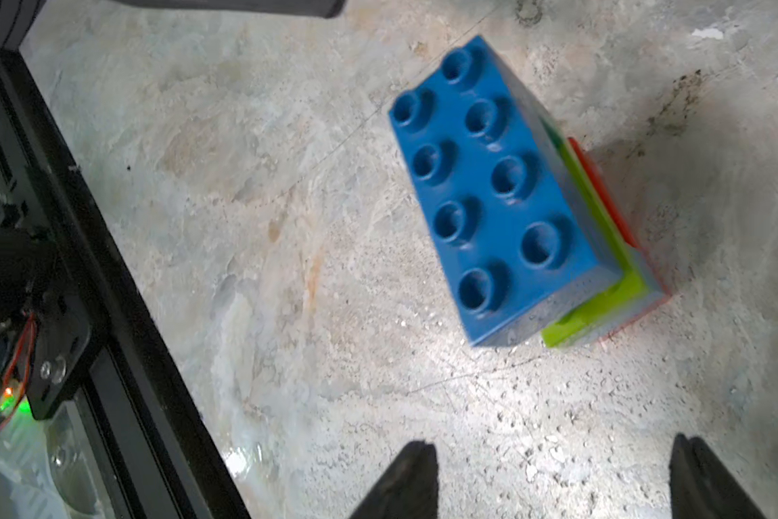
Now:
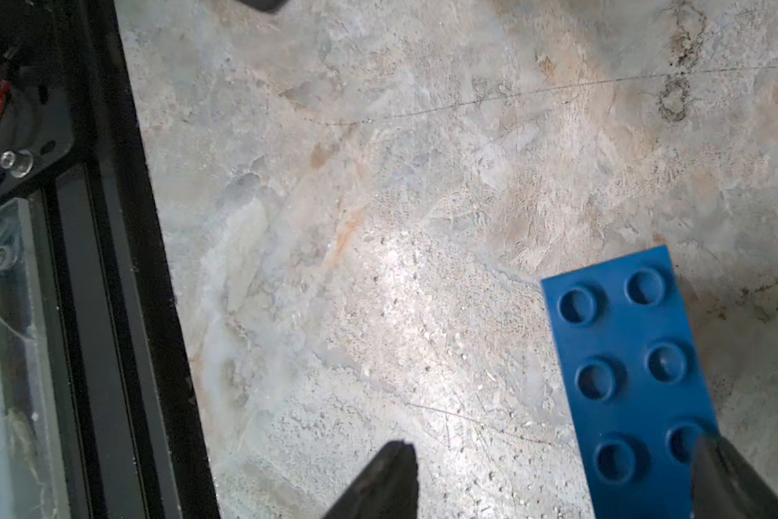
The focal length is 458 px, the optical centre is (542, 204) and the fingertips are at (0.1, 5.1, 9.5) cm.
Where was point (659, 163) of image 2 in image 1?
[536, 63]
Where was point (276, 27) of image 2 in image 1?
[214, 152]
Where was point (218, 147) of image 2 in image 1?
[199, 270]
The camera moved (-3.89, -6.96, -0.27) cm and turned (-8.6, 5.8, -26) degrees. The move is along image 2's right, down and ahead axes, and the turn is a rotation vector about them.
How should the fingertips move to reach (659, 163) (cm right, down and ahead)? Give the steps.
In image 1: (536, 63)
Lens distortion: small
With the camera's turn undone = (536, 63) rotated by (8.6, -5.8, 26) degrees = (572, -12)
Parallax in y = -12 - 163 = -175 px
Pixels from centre = -12 - 204 = -216 px
Depth = (focal length × move down - pixels from centre × move ahead) / parallax = (458 × (-6.96) - (-216) × (-0.27)) / (-175) = (-3187.68 - 58.32) / (-175) = -3246 / (-175) = 18.5 cm
Right of the camera = (x - centre x) × depth / focal length = (659 - 542) × 18.5 / 458 = 4.7 cm
Down from the camera = (y - centre y) × depth / focal length = (163 - 204) × 18.5 / 458 = -1.7 cm
From the fingertips = (right, down, depth) - fingertips = (4.7, -1.7, 18.5) - (0.1, 5.1, 9.5) = (4.6, -6.8, 9.0) cm
Between the fingers? no
